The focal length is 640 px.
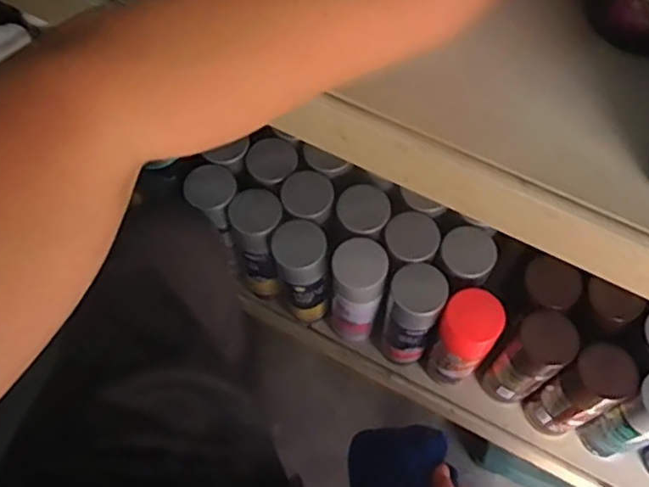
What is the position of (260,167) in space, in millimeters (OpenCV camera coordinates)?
(-79, -93, 787)

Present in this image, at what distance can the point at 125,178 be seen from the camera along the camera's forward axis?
10.05 inches

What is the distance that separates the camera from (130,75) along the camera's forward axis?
244 mm

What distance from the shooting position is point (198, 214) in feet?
2.468

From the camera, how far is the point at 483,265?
71.1cm

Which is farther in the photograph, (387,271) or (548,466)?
(548,466)

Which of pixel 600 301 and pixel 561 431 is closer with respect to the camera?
pixel 600 301

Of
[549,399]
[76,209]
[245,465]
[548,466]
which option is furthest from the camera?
[548,466]

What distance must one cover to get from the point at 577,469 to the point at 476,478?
0.608 ft

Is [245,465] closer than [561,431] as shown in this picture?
Yes

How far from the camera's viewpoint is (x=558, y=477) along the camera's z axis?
850 mm

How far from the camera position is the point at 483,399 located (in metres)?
0.839

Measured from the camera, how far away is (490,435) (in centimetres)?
85.4

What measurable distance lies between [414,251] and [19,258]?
550 millimetres

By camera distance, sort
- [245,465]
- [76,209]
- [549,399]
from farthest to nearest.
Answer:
[549,399] > [245,465] > [76,209]

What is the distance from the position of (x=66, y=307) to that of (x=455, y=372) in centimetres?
60.6

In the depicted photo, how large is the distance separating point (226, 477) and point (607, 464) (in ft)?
1.654

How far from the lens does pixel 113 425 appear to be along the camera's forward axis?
20.77 inches

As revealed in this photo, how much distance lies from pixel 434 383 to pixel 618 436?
227 millimetres

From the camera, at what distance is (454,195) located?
0.399m

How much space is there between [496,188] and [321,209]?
401mm

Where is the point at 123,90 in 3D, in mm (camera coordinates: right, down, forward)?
(-75, -57, 242)

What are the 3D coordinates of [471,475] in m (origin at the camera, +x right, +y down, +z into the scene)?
(0.223, 0.352, 0.973)
